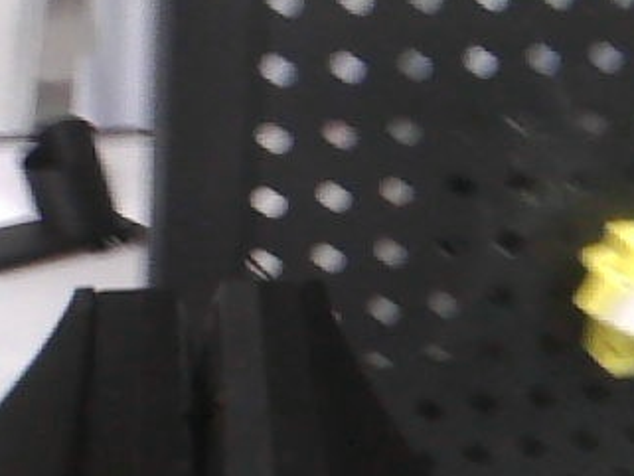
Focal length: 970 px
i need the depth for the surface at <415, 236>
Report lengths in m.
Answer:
approx. 0.242 metres
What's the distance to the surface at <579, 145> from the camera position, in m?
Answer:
approx. 0.245 metres
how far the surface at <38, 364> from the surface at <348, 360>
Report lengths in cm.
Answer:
approx. 3.0 centimetres
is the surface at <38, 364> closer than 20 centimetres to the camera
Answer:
yes
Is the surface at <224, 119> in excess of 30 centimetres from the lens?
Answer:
no
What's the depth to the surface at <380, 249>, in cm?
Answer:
approx. 24.0 centimetres
